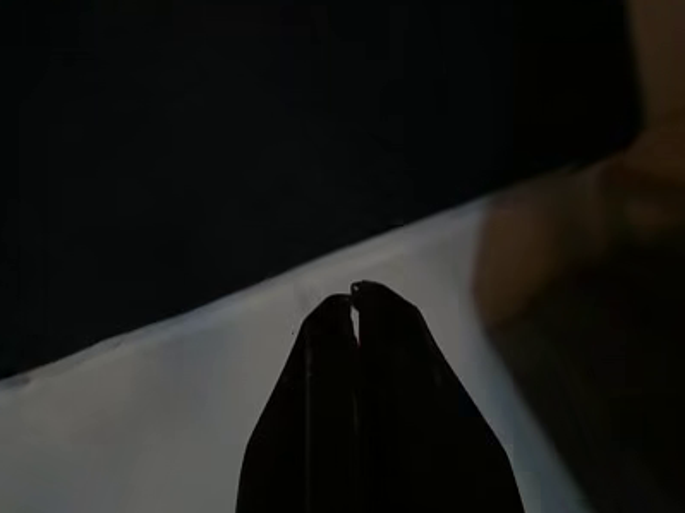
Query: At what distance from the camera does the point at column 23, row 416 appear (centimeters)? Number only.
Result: 84.6
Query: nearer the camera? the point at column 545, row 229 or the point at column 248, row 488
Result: point at column 248, row 488
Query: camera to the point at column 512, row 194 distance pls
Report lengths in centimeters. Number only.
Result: 80.1
